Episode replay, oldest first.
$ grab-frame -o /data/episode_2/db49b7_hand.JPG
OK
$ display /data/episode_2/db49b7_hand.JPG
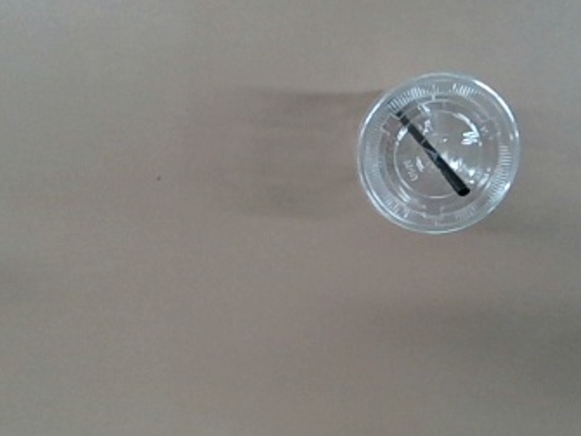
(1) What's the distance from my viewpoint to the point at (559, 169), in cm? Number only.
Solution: 56
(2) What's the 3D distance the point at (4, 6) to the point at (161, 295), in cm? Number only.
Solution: 27
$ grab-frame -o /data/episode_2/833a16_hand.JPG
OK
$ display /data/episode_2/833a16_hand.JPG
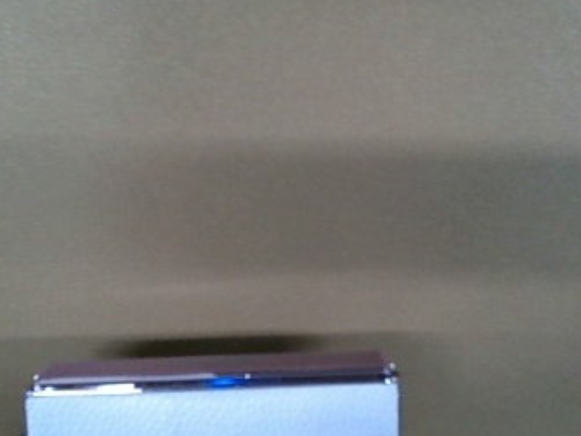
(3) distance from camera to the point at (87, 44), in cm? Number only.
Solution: 15
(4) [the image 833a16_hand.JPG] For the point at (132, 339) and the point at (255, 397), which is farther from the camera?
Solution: point at (132, 339)
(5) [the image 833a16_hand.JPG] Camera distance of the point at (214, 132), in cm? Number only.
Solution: 16
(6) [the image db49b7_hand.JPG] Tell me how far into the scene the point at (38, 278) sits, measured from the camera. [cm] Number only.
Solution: 57
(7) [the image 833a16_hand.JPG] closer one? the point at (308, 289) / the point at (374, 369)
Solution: point at (374, 369)
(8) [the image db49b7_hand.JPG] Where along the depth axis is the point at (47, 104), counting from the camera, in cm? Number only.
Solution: 54
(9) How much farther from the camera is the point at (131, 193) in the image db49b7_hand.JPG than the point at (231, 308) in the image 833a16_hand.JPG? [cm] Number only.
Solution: 39
